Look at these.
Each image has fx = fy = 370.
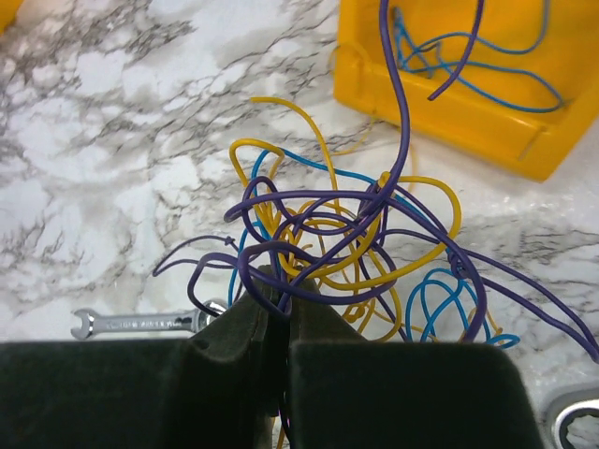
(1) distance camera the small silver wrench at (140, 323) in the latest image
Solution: 27.9 cm
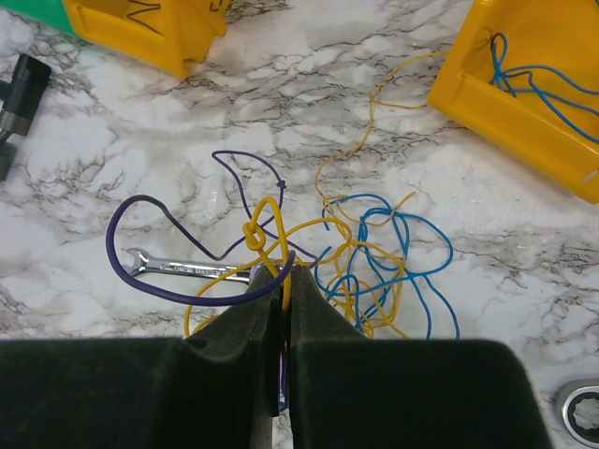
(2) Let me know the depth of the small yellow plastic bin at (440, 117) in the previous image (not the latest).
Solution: 18.4 cm
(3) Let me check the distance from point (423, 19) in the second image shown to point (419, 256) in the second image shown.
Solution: 18.0 cm
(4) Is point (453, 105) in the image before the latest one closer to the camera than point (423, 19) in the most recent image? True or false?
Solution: true
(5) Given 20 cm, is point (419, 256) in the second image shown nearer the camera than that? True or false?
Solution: false
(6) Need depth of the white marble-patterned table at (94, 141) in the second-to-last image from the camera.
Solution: 31.5 cm
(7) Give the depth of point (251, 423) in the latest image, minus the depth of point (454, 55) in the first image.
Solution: -15.4 cm
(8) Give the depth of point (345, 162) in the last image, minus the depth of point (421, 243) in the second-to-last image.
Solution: 6.2 cm
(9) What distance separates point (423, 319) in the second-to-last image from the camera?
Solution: 21.4 cm
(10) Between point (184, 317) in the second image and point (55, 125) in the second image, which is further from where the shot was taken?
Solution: point (55, 125) in the second image
